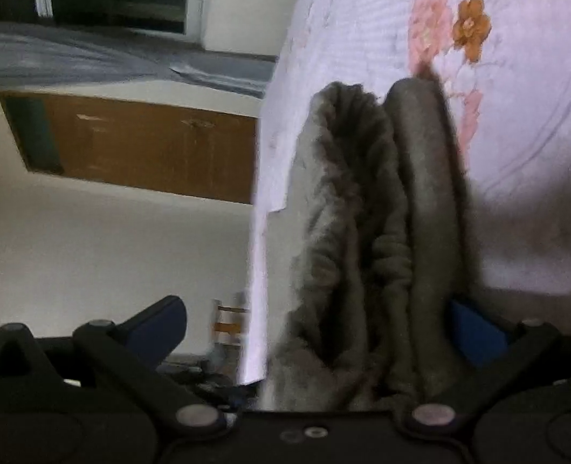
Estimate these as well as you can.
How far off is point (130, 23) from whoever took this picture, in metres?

1.77 m.

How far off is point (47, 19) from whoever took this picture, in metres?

1.67 m.

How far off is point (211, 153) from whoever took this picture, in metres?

2.47 m.

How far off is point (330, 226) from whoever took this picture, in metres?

0.13 m.

